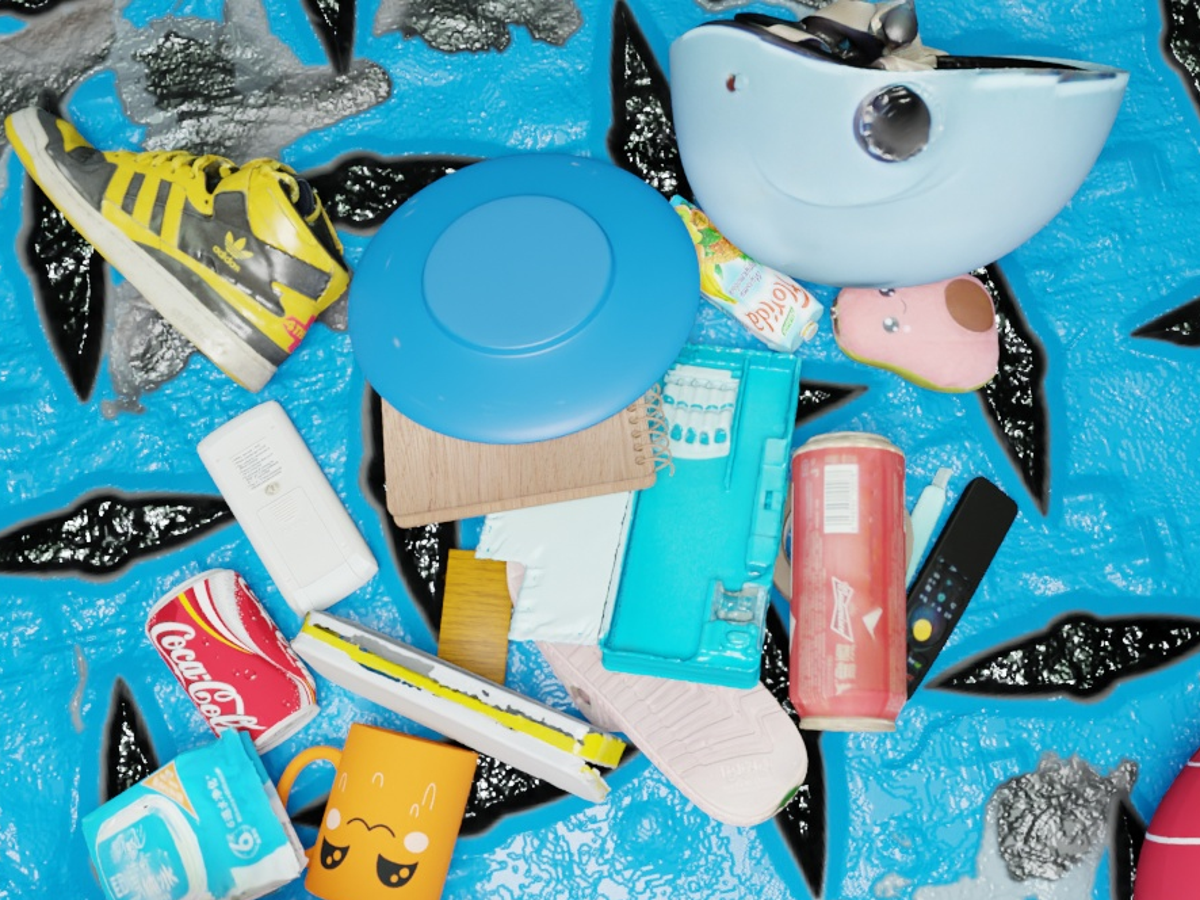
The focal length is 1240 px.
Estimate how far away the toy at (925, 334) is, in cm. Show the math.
Edge pixels: (834, 334), (999, 334)
Physical span across the view ≈ 10.7 cm
Span in the image = 999 - 834 = 165 px
Distance = focal length × physical span / span in the image = 1240 × 10.7 / 165 = 80.4 cm
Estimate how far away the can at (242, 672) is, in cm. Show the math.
Edge pixels: (178, 586), (286, 739)
Physical span across the view ≈ 11.3 cm
Span in the image = √((286 - 178)² + (739 - 586)²) = 187 px
Distance = focal length × physical span / span in the image = 1240 × 11.3 / 187 = 74.9 cm
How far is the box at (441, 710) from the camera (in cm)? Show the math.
Edge pixels: (302, 626), (614, 767)
Physical span across the view ≈ 19.9 cm
Span in the image = √((614 - 302)² + (767 - 626)²) = 342 px
Distance = focal length × physical span / span in the image = 1240 × 19.9 / 342 = 72.2 cm
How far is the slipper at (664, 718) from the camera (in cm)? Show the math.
Edge pixels: (537, 642), (764, 820)
Physical span across the view ≈ 17.4 cm
Span in the image = √((764 - 537)² + (820 - 642)²) = 288 px
Distance = focal length × physical span / span in the image = 1240 × 17.4 / 288 = 74.9 cm
